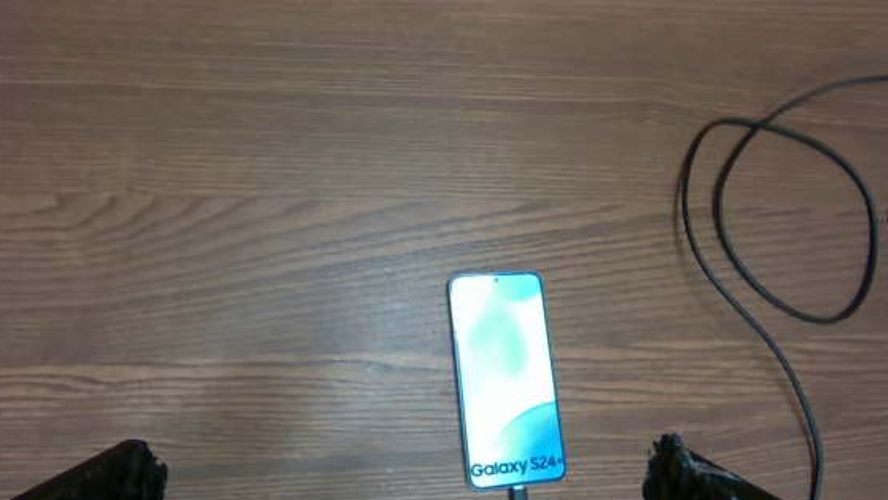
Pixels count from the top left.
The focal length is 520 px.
Prompt: For the next grasp on the phone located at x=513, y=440, shift left or shift right?
Response: right

Prompt: How far must you still advance to be level with the phone (cm)? Digits only.
Response: 22

